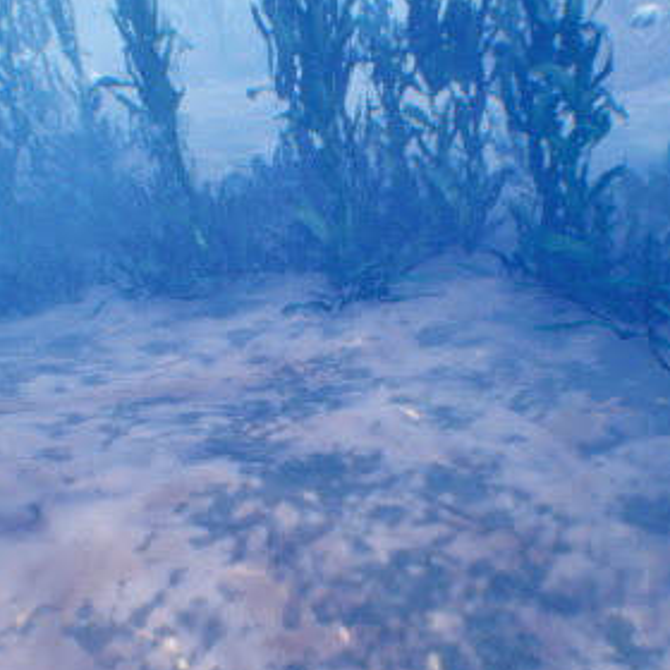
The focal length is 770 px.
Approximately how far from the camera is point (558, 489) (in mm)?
5684

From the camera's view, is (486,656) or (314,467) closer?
(486,656)

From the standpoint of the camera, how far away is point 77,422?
253 inches

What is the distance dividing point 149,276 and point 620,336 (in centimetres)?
620

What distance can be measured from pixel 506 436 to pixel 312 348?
2609 millimetres

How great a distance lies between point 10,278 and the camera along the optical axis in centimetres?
1025

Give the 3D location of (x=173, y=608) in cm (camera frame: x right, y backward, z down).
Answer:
(-105, -474, 178)

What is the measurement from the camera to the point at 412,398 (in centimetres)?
704

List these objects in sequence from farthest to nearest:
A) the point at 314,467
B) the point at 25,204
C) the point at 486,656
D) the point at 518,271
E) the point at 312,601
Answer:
the point at 25,204 → the point at 518,271 → the point at 314,467 → the point at 312,601 → the point at 486,656

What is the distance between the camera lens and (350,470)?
5927 mm

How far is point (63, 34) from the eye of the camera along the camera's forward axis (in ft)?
40.4

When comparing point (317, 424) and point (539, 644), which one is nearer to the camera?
point (539, 644)

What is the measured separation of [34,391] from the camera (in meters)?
7.18

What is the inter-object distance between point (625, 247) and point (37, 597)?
7.06 meters

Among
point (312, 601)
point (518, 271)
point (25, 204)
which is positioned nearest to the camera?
point (312, 601)

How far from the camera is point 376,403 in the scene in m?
6.96

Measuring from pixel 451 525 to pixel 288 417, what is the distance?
194 cm

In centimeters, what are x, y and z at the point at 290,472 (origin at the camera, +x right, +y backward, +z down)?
(-36, -580, 108)

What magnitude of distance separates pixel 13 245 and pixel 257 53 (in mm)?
20623

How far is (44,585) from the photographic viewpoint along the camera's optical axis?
479cm

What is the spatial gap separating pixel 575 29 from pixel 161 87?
4.69m

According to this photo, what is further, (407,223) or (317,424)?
(407,223)

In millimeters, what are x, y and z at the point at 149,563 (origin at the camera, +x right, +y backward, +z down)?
(-1256, -4944, 1546)
